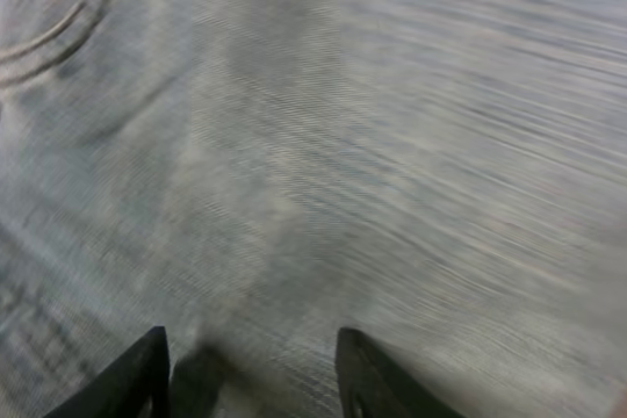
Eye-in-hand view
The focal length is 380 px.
Which way to the denim at x=125, y=174 from the tool tip, left or right? Left.
In the end effector's frame, where vertically is the denim at x=125, y=174 compared with the gripper's line of pointing? Up: 2.7 cm.
the depth at the denim at x=125, y=174? Approx. 13.1 cm.
